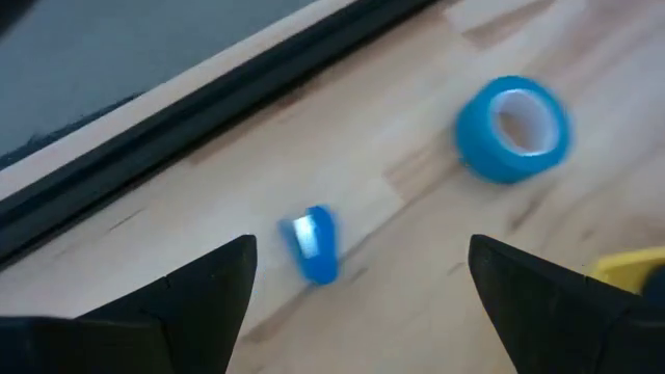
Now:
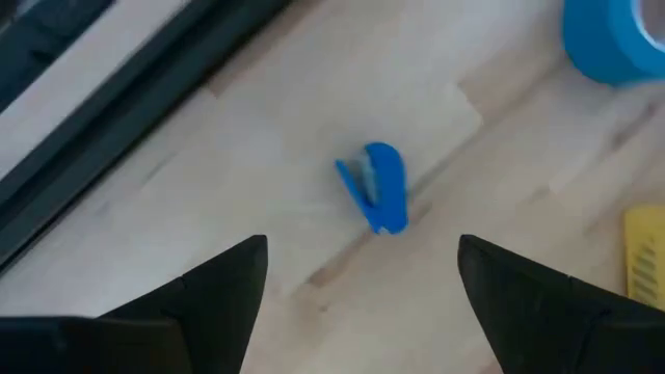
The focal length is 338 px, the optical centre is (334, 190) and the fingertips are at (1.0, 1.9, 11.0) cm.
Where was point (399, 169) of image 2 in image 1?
[331, 227]
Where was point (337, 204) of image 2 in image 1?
[279, 261]
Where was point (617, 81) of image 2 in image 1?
[502, 179]
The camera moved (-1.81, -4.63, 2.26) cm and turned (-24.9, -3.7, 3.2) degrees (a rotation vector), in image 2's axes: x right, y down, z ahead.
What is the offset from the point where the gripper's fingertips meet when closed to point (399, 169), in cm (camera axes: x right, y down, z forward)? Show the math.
Match in image 1: (331, 227)
Lens distortion: small
Without the rotation = (331, 227) rotated by (24.9, 3.7, -3.2) degrees = (351, 75)
Parallax in y = 75 - 169 = -94 px
Pixels from centre = 75 - 190 = -115 px
Depth = (focal length * move down - pixels from centre * move ahead) / parallax = (338 * (-4.63) - (-115) * 2.26) / (-94) = (-1564.94 - (-259.9)) / (-94) = -1305.04 / (-94) = 13.9 cm
Right of the camera = (x - centre x) * depth / focal length = (399 - 334) * 13.9 / 338 = 2.7 cm
Down from the camera = (y - centre y) * depth / focal length = (169 - 190) * 13.9 / 338 = -0.9 cm
From the fingertips = (right, down, depth) - fingertips = (2.7, -0.9, 13.9) - (1.0, 1.9, 11.0) = (1.7, -2.8, 2.9) cm
Is that point where the fingertips would close? no
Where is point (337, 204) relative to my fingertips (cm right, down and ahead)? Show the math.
Match in image 1: (279, 261)
Lens distortion: small
Without the rotation = (279, 261) rotated by (24.9, 3.7, -3.2) degrees = (301, 114)
Parallax in y = 114 - 204 = -90 px
Pixels from centre = 114 - 190 = -76 px
Depth = (focal length * move down - pixels from centre * move ahead) / parallax = (338 * (-4.63) - (-76) * 2.26) / (-90) = (-1564.94 - (-171.76)) / (-90) = -1393.18 / (-90) = 15.5 cm
Right of the camera = (x - centre x) * depth / focal length = (337 - 334) * 15.5 / 338 = 0.1 cm
Down from the camera = (y - centre y) * depth / focal length = (204 - 190) * 15.5 / 338 = 0.6 cm
From the fingertips = (right, down, depth) - fingertips = (0.1, 0.6, 15.5) - (1.0, 1.9, 11.0) = (-0.9, -1.3, 4.5) cm
Is that point where the fingertips would close? no
